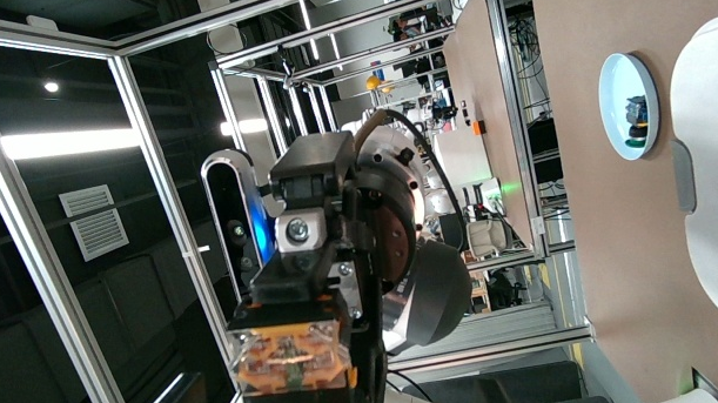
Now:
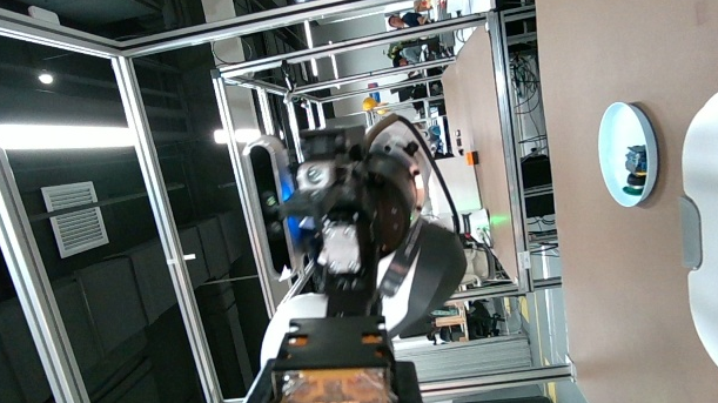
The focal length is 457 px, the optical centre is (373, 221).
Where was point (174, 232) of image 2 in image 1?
[187, 226]
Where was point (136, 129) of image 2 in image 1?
[140, 129]
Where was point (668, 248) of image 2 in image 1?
[674, 199]
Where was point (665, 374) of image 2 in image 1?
[680, 325]
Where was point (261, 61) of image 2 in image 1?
[258, 48]
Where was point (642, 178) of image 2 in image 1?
[643, 128]
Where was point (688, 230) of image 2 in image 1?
[681, 175]
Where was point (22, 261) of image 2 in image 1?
[44, 269]
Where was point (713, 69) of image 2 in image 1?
[708, 8]
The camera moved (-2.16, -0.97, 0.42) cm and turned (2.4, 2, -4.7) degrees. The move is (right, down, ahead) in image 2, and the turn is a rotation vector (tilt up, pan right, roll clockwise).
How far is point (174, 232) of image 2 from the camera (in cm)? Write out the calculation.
In image 1: (187, 226)
Lens distortion: small
With the camera's turn undone = (187, 226) rotated by (-2.4, -2, 4.7) degrees = (167, 229)
Shift in x = 167 - 174 = -7 px, too small to triangulate
Depth by eye ~ 141.1 cm
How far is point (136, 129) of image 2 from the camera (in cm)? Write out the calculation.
In image 1: (140, 129)
Lens distortion: small
With the camera's turn undone = (140, 129) rotated by (-2.4, -2, 4.7) degrees = (129, 128)
Shift in x = 129 - 136 = -7 px, too small to triangulate
Depth by eye ~ 132.4 cm
